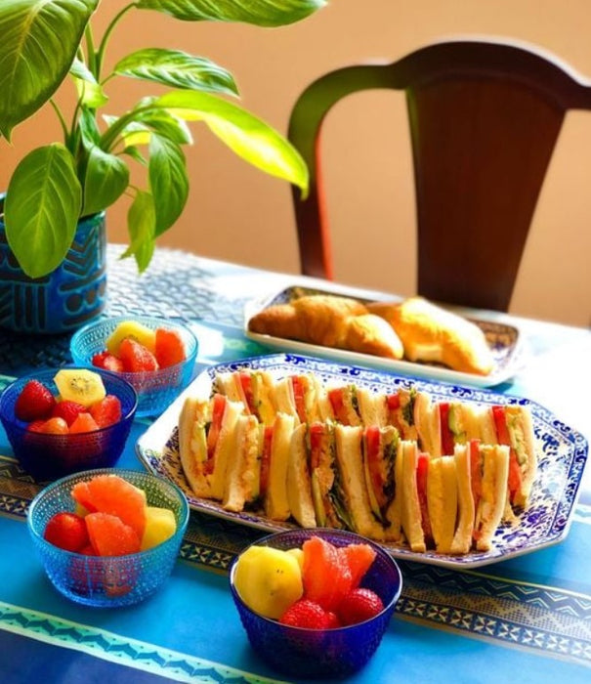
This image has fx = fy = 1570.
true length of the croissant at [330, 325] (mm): 127
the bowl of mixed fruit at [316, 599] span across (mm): 102
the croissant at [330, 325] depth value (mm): 1377
